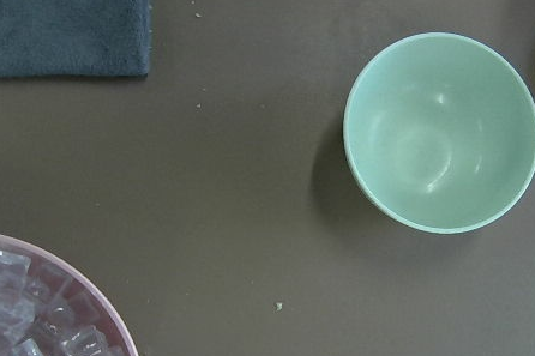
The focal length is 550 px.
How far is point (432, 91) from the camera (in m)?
0.403
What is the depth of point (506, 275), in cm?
42.5
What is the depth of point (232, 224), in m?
0.402
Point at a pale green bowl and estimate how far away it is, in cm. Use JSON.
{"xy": [443, 132], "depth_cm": 41.2}
